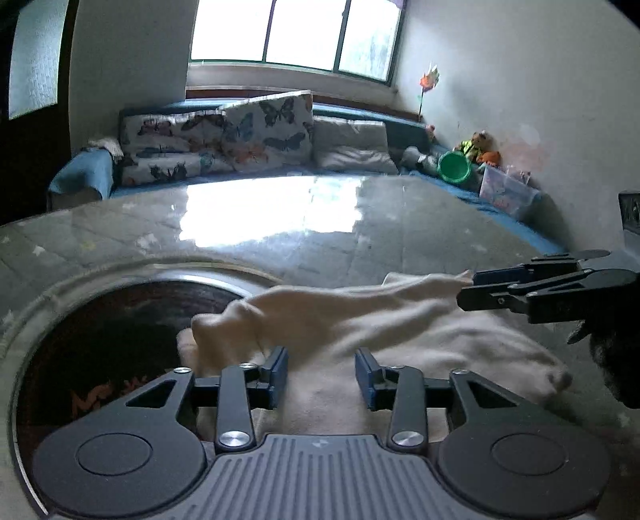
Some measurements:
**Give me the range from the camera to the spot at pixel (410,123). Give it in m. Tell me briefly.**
In camera coordinates, the spot at pixel (410,123) has a depth of 2.164 meters.

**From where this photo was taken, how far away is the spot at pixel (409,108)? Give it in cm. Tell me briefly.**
The camera sees the spot at pixel (409,108) at a depth of 249.1 centimeters.

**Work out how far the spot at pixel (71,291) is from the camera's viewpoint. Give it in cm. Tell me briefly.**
The spot at pixel (71,291) has a depth from the camera of 20.6 centimeters.

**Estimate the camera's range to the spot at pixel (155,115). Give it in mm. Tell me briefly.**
Seen from the camera, the spot at pixel (155,115) lies at a depth of 1271 millimeters.

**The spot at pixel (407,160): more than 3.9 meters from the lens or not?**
no

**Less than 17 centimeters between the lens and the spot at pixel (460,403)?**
yes

